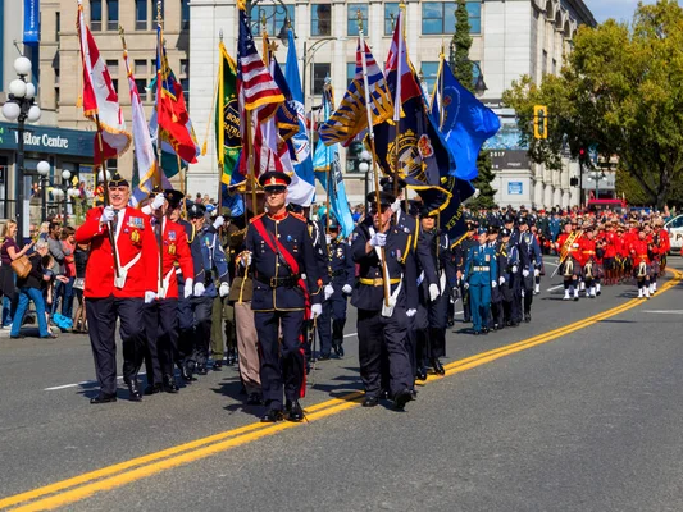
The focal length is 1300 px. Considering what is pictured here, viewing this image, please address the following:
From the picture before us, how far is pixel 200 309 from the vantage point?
13.9m

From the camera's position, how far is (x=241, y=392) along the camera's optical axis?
1253 centimetres

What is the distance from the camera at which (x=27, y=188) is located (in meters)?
51.6

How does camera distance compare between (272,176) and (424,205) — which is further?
(424,205)

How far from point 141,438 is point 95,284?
2486 millimetres

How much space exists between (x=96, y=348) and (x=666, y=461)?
17.0 feet

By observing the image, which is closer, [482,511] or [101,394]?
[482,511]

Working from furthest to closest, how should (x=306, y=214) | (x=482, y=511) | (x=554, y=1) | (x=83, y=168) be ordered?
(x=554, y=1)
(x=83, y=168)
(x=306, y=214)
(x=482, y=511)

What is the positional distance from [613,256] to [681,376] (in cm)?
2221

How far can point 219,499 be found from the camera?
7466mm

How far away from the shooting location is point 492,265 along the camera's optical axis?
69.3 ft

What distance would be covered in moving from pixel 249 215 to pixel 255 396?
2.15 metres

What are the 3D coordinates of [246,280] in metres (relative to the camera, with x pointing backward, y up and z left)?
(-12.04, -0.23, 0.88)

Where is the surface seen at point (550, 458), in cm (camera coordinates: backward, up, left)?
(-901, -141, -145)

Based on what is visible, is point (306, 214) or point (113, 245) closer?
point (113, 245)

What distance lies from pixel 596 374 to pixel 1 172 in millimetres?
39831

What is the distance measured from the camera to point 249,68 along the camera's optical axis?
1261cm

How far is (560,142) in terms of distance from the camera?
202 ft

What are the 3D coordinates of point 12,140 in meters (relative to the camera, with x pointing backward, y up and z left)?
(-51.08, 4.54, 12.89)

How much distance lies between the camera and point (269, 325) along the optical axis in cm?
1057

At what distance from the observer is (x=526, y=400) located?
1201 cm

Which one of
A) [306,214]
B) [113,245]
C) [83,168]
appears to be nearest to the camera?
[113,245]

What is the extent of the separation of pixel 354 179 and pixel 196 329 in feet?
191
